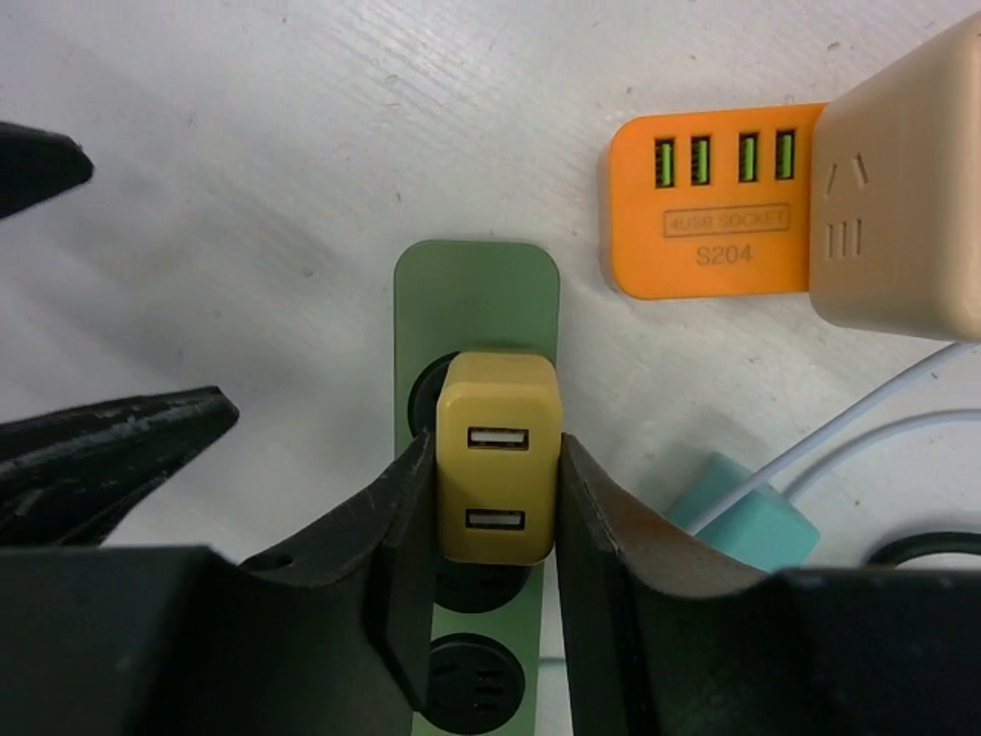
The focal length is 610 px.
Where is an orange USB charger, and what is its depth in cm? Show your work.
Pixel: (710, 187)
Edges: (712, 113), (721, 295)
Size in pixels = sqrt((721 - 712)**2 + (295 - 113)**2) = 182 px
Real size ~ 4.7 cm
Distance from the camera = focal length * real size / size in pixels = 610 * 4.7 / 182 = 15.8 cm
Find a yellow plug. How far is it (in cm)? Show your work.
Pixel: (498, 410)
Edges: (437, 456), (556, 460)
Size in pixels = sqrt((556 - 437)**2 + (460 - 456)**2) = 119 px
Real size ~ 2.5 cm
Distance from the camera = focal length * real size / size in pixels = 610 * 2.5 / 119 = 12.8 cm
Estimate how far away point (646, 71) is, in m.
0.182
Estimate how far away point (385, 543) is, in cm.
8.4
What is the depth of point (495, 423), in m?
0.125
